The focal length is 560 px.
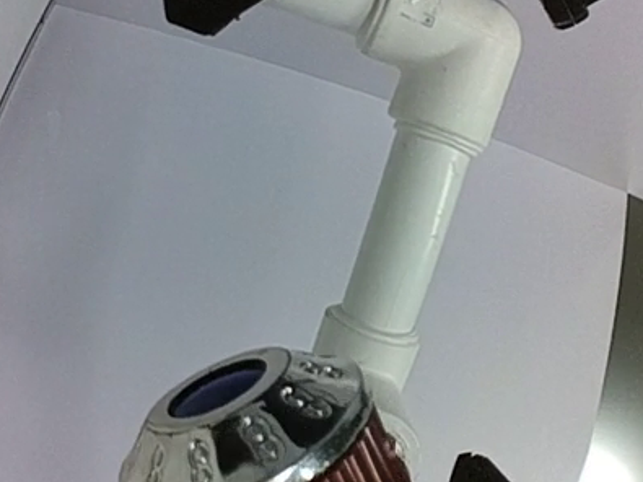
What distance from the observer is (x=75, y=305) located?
61.8 centimetres

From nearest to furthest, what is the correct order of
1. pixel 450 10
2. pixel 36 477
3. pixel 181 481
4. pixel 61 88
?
pixel 181 481
pixel 450 10
pixel 36 477
pixel 61 88

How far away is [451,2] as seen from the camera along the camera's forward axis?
5.89 inches

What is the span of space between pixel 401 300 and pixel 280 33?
1.809ft

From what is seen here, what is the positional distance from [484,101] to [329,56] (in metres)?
0.545

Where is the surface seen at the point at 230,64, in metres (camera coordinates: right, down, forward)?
(-0.120, -0.232, 0.708)

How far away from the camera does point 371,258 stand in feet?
0.575

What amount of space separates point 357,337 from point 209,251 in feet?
1.665

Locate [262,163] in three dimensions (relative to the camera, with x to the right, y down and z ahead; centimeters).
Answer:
(-7.3, -9.6, 69.3)

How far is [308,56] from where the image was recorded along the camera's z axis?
0.681 m

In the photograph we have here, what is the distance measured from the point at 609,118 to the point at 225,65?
0.504 meters

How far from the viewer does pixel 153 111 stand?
0.676 meters

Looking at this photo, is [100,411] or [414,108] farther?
[100,411]

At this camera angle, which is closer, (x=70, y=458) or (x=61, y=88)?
(x=70, y=458)

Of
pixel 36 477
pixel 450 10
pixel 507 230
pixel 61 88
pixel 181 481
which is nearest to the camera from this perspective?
pixel 181 481

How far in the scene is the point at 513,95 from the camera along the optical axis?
2.125 feet

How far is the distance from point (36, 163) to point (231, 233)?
26.4 centimetres

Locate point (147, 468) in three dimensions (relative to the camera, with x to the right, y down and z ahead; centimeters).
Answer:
(-2.4, 3.2, 7.1)

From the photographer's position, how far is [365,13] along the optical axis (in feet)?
0.507

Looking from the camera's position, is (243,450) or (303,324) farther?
(303,324)

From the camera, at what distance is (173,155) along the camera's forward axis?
2.204ft

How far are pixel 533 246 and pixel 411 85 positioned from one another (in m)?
0.647

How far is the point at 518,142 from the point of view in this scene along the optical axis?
0.762 m
